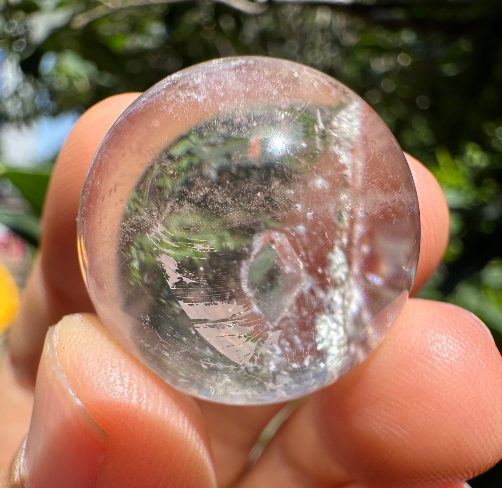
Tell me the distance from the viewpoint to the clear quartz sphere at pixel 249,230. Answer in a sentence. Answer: In this image, the depth of the clear quartz sphere at pixel 249,230 is roughly 62 millimeters.
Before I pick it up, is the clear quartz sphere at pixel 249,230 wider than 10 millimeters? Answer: yes
